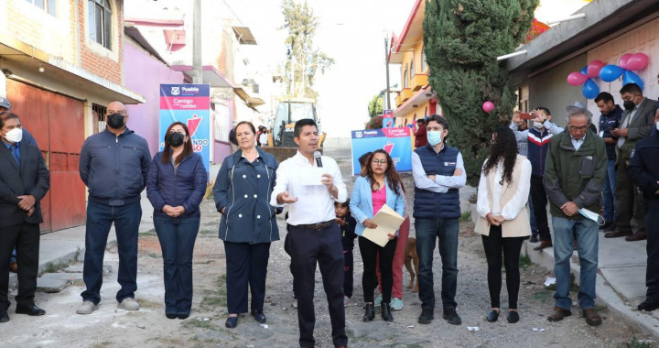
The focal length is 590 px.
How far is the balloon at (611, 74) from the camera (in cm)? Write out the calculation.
Endpoints: (599, 73), (623, 72)
Physical span ≈ 35.9 cm
Apparent span = √((623 - 599)² + (73 - 72)²) = 24 px
Depth = focal length × physical span / apparent span = 590 × 35.9 / 24 = 882.5 cm
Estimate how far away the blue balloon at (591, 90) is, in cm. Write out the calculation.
Endpoints: (590, 78), (590, 99)
Physical span ≈ 34.2 cm
Apparent span = 99 - 78 = 21 px
Depth = focal length × physical span / apparent span = 590 × 34.2 / 21 = 960.9 cm
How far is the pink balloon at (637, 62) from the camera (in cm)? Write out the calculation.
Endpoints: (626, 61), (649, 61)
Physical span ≈ 31.5 cm
Apparent span = 649 - 626 = 23 px
Depth = focal length × physical span / apparent span = 590 × 31.5 / 23 = 808.0 cm
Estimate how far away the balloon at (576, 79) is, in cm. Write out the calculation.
Endpoints: (566, 78), (587, 78)
Physical span ≈ 35.5 cm
Apparent span = 587 - 566 = 21 px
Depth = focal length × physical span / apparent span = 590 × 35.5 / 21 = 997.4 cm
